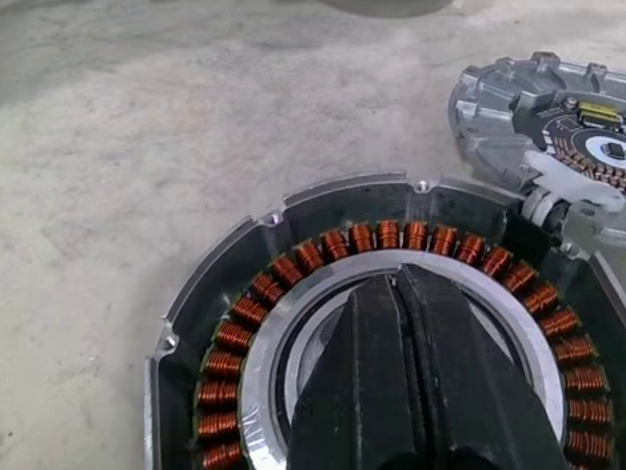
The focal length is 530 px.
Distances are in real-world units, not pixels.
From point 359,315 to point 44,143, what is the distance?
13.2 centimetres

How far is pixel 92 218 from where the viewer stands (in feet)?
0.49

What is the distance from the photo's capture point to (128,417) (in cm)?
11.5

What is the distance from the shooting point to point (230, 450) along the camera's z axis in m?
0.09

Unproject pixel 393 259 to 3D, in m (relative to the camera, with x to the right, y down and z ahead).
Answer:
(0.017, 0.005, 0.110)

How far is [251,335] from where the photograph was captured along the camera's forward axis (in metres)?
0.10

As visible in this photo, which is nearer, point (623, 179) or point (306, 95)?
point (623, 179)

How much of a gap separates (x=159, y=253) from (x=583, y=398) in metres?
0.10

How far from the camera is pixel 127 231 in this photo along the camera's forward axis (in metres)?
0.15

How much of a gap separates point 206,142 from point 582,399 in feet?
0.41

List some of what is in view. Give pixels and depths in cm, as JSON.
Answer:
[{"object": "motor housing", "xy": [230, 369], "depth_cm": 10.0}, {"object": "lid", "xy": [621, 167], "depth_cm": 12.7}]

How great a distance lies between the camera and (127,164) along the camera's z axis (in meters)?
0.16

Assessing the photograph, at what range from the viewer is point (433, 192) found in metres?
0.12

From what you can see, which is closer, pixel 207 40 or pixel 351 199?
pixel 351 199

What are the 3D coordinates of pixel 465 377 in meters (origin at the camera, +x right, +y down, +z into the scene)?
(0.019, 0.018, 0.064)

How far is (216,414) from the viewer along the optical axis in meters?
0.10

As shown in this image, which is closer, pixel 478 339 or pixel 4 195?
pixel 478 339
